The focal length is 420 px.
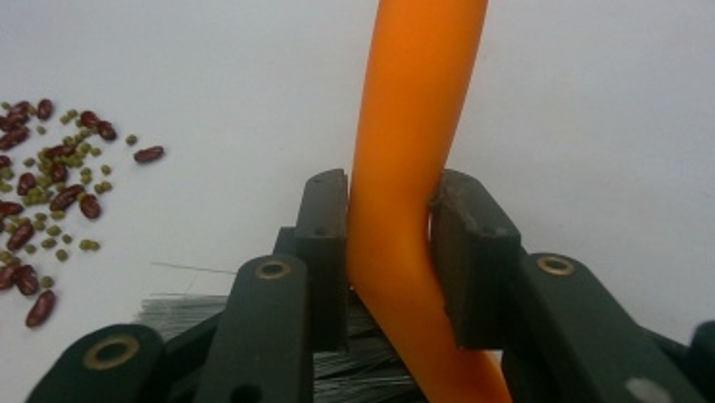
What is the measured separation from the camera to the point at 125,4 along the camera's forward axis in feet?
1.05

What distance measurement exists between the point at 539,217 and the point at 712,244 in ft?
0.20

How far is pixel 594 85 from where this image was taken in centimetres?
20.8

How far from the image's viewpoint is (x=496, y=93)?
21.4 cm

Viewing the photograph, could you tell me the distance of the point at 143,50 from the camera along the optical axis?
280 mm

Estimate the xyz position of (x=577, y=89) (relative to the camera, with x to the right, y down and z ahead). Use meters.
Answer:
(0.110, -0.056, 0.208)

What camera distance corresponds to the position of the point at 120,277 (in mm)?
179

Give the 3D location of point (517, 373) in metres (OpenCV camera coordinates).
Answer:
(0.028, 0.030, 0.072)

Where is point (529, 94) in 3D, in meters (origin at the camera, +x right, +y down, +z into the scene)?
(0.087, -0.054, 0.210)

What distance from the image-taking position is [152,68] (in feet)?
0.87

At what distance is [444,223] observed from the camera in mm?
89

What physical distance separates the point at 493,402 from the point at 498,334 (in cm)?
1.8

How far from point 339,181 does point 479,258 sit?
3.9cm

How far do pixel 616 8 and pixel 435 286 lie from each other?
0.24 meters

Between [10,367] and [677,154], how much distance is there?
28.7cm

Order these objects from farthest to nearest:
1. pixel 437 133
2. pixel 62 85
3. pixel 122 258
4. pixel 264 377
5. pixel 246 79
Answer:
pixel 62 85 → pixel 246 79 → pixel 122 258 → pixel 437 133 → pixel 264 377

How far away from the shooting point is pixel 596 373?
1.96 inches

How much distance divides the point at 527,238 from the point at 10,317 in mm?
217

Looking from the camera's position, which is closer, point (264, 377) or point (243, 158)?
point (264, 377)

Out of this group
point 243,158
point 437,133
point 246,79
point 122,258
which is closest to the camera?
point 437,133

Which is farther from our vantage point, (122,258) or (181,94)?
(181,94)

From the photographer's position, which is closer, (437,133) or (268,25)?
(437,133)

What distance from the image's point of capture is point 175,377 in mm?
64
